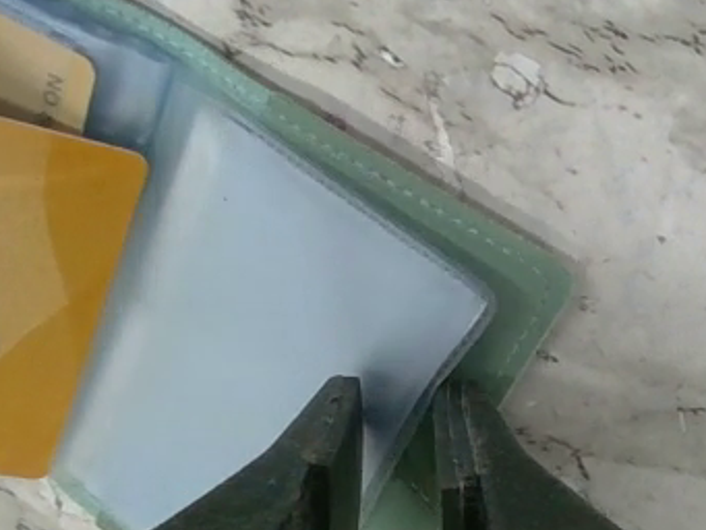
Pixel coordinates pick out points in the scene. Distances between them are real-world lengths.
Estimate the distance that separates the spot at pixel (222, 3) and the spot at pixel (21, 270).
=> about 2.3 in
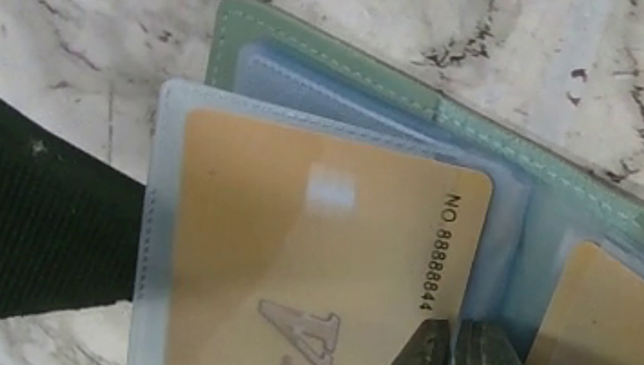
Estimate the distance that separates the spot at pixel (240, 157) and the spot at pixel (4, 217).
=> about 1.7 in
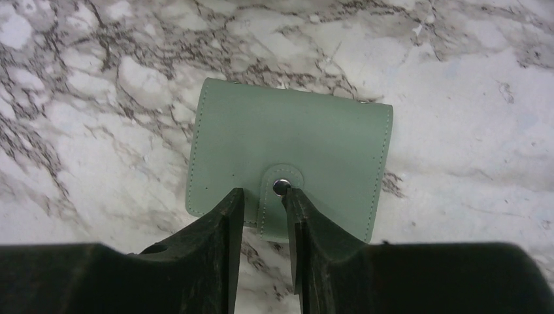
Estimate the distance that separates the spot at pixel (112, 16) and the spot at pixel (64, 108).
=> about 2.5 in
